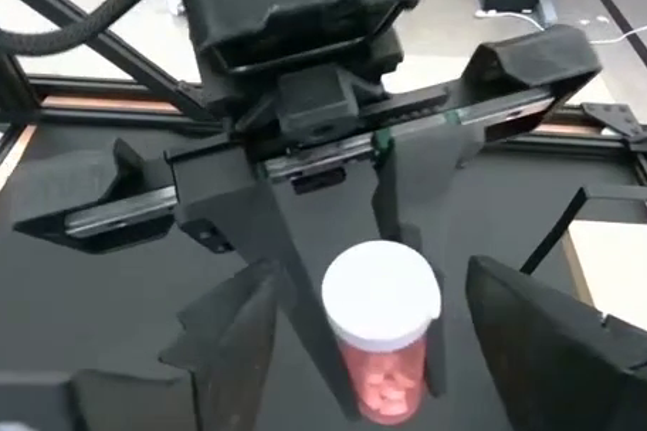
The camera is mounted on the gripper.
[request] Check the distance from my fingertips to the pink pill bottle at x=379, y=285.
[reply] 0.3 cm
